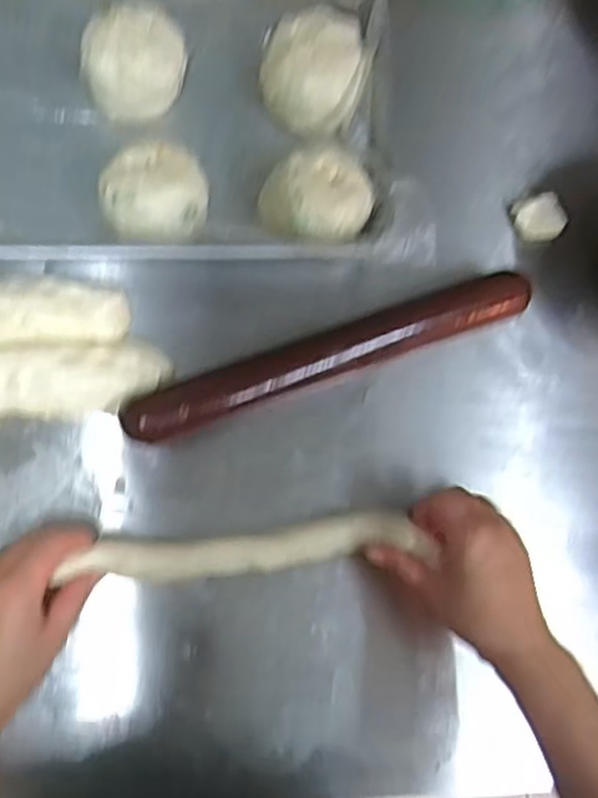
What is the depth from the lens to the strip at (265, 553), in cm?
50.7
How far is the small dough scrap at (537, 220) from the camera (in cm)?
58.4
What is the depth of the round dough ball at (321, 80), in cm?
55.8
